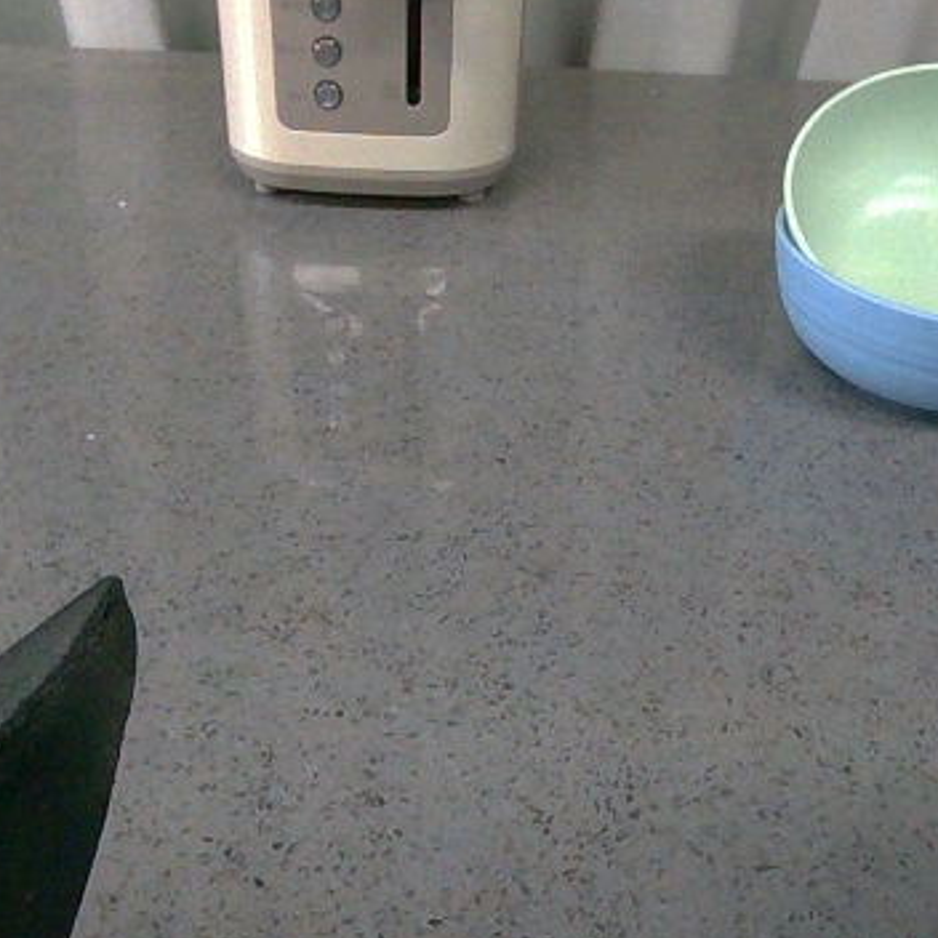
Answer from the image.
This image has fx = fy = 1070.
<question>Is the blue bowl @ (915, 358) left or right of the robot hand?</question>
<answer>right</answer>
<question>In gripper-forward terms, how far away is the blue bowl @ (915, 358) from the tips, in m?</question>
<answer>approximately 0.245m</answer>
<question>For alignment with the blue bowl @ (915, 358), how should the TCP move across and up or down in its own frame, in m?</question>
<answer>right by 0.146m, down by 0.103m</answer>
